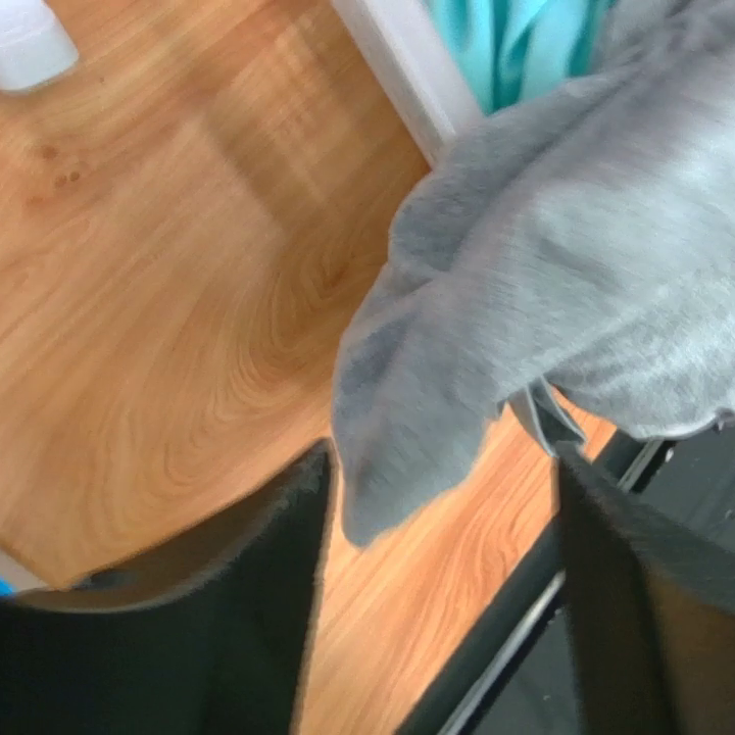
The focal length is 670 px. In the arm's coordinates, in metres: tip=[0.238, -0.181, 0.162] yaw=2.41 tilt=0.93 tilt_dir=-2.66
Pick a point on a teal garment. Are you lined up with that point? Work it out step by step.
Teal garment: at (521, 42)
Going straight down, the gripper lands at: (420, 450)
Gap right in the picture ≈ 0.050 m
Gap up in the picture ≈ 0.124 m
Picture right, in the arm's axes = (cos(yaw), sin(yaw)) = (cos(2.41), sin(2.41)) = (-0.744, 0.668)
Picture up, in the arm's axes = (-sin(yaw), cos(yaw)) = (-0.668, -0.744)
Move = gap right × picture right + gap up × picture up = 0.050 × (-0.744, 0.668) + 0.124 × (-0.668, -0.744) = (-0.120, -0.059) m
New position = tip + move = (0.238, -0.181) + (-0.120, -0.059) = (0.118, -0.240) m
Distance to move = √((-0.120)² + (-0.059)²) = 0.134 m
Lined up (within 0.02 m)? 0.134 ≥ 0.02, so no
